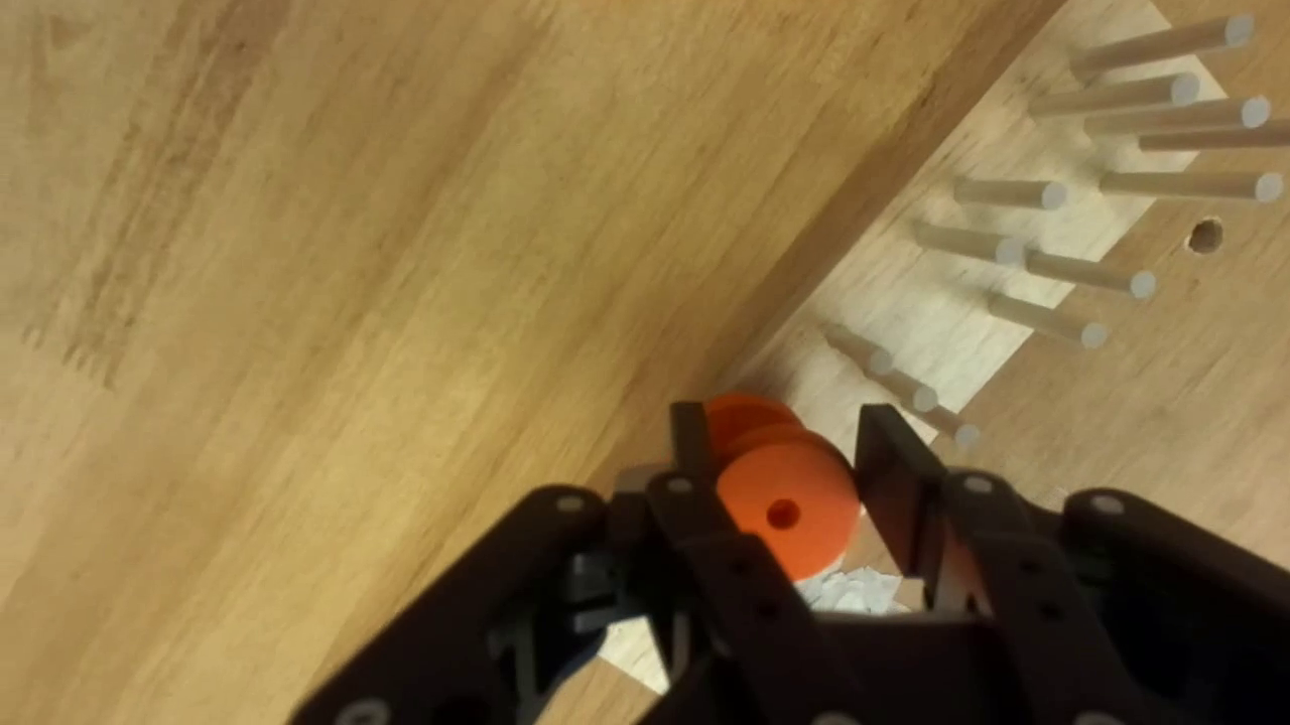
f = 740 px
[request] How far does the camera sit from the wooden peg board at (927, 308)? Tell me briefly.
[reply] Close to 19.3 cm.
